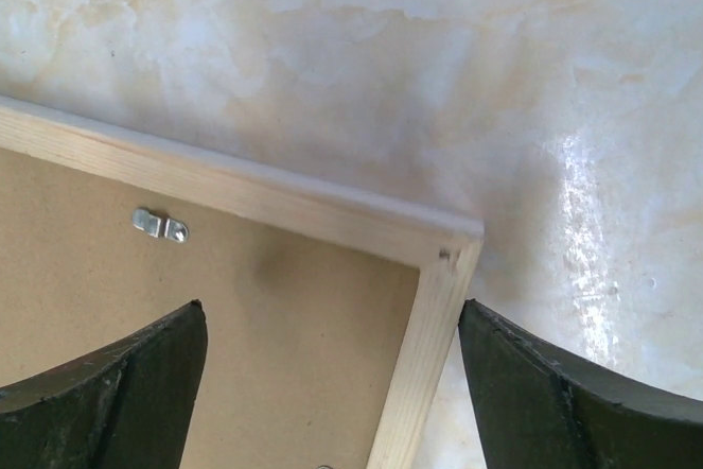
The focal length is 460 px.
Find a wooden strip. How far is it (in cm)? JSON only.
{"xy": [380, 225], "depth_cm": 15.0}
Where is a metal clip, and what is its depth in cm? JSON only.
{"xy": [161, 227], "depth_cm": 17.4}
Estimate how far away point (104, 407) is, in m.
0.083
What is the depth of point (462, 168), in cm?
14.9
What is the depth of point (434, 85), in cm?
14.5
